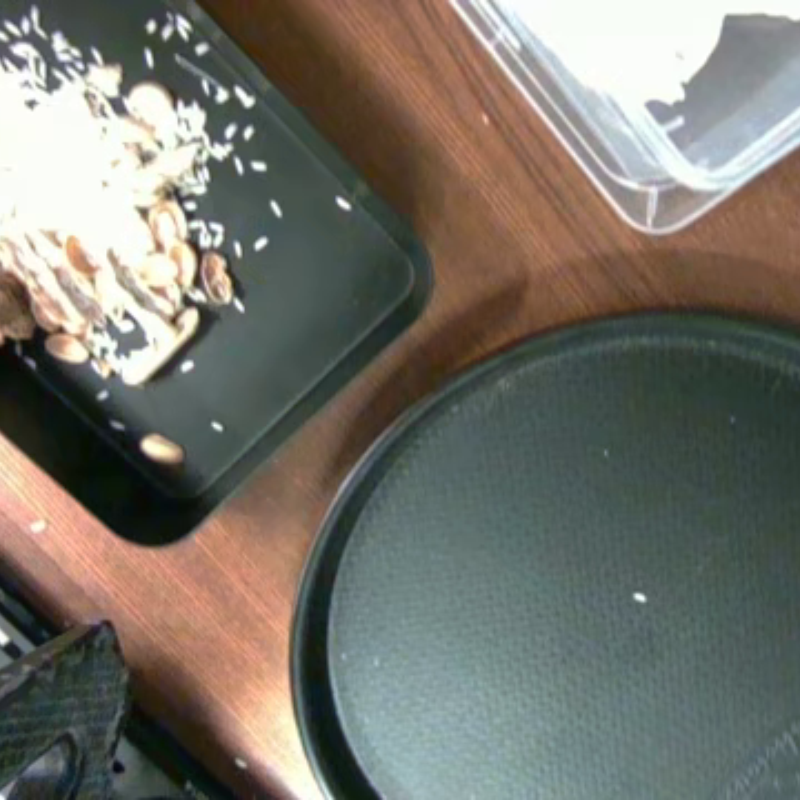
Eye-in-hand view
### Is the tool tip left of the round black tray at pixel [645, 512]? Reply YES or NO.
YES

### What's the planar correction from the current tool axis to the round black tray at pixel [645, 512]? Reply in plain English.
The alignment correction needed for the round black tray at pixel [645, 512] in the gripper frame is 8.4 cm to the right and 14.1 cm down.

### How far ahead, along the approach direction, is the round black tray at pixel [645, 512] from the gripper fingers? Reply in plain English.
Along the tool axis, the round black tray at pixel [645, 512] sits beyond the tool tip by 23.6 cm.

